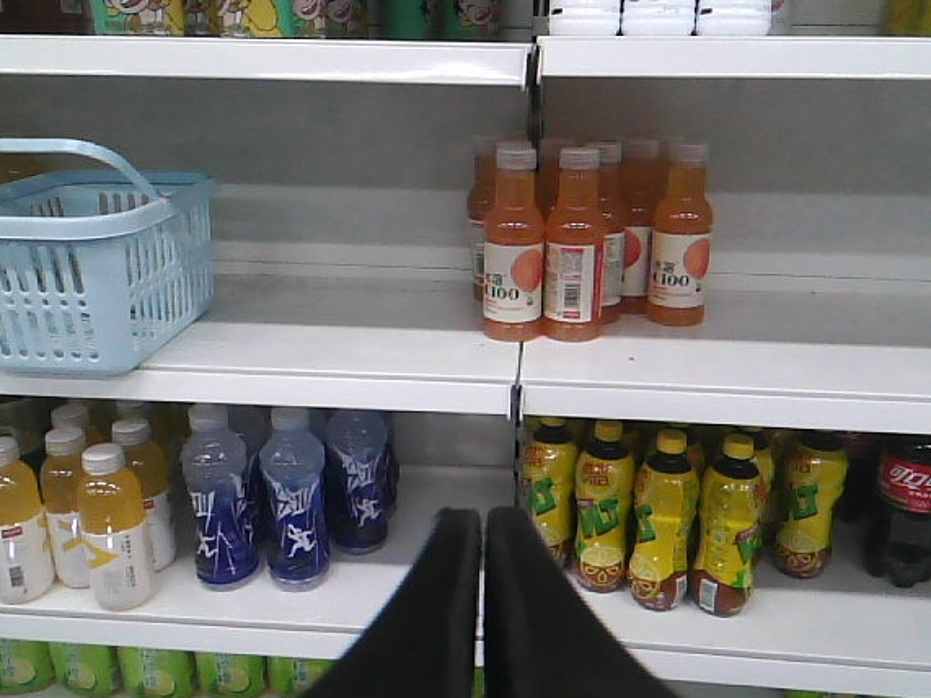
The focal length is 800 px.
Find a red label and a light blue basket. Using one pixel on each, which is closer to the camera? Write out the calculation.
Red label: pixel (910, 485), depth ≈ 89.6 cm
Light blue basket: pixel (87, 265), depth ≈ 70.1 cm
Depths: 70.1 < 89.6
Closer: light blue basket
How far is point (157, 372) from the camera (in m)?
0.774
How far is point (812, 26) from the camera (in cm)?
93.1
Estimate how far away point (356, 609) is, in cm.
90.7
